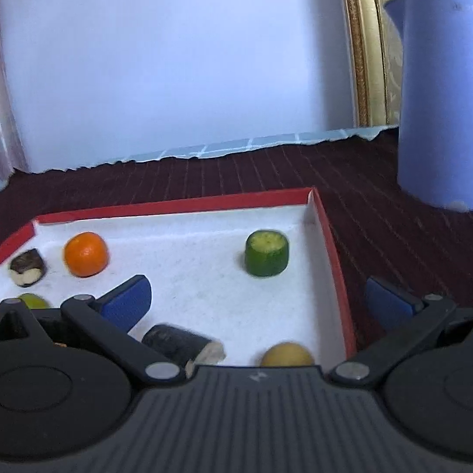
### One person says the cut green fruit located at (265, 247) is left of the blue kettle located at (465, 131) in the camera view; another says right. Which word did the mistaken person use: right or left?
right

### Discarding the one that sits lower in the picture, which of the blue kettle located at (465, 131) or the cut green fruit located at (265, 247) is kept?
the blue kettle

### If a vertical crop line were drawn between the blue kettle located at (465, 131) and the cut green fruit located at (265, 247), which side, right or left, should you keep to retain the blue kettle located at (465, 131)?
right

